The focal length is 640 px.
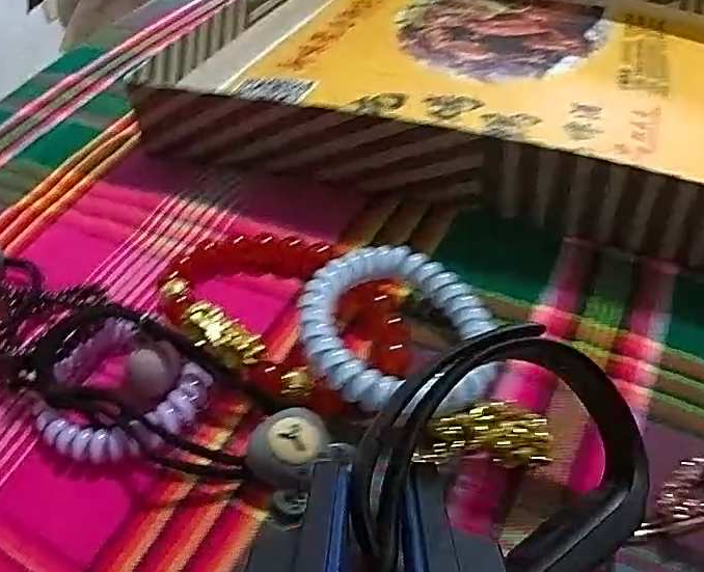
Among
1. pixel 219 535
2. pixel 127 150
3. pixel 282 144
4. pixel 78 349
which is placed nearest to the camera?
pixel 219 535

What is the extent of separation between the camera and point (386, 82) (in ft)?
0.924

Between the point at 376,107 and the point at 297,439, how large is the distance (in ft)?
0.545

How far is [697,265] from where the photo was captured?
18.8cm

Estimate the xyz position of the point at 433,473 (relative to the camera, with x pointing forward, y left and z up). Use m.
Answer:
(0.112, -0.015, -0.034)

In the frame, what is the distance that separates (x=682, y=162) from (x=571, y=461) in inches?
5.77

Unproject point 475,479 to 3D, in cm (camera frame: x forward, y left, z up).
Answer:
(14.6, -2.9, -4.6)

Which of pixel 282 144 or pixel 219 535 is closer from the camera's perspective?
pixel 219 535

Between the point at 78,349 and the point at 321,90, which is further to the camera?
the point at 321,90

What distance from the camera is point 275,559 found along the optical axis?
0.087 meters

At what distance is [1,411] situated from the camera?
168 mm

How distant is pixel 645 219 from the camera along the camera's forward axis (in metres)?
0.185

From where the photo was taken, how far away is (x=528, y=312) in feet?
0.601

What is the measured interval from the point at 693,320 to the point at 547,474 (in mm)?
74

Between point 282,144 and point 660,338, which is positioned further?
point 282,144

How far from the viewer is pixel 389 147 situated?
0.208 meters

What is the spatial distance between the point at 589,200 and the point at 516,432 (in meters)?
0.083

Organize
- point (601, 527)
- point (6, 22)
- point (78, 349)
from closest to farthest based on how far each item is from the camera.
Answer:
point (601, 527)
point (78, 349)
point (6, 22)

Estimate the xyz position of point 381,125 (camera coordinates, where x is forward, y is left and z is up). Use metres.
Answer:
(0.201, -0.009, 0.052)

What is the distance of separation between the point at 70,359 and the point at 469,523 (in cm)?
11.4

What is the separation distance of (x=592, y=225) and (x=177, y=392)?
0.137m

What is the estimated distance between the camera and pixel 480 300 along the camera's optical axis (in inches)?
7.38

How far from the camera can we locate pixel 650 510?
0.134 m
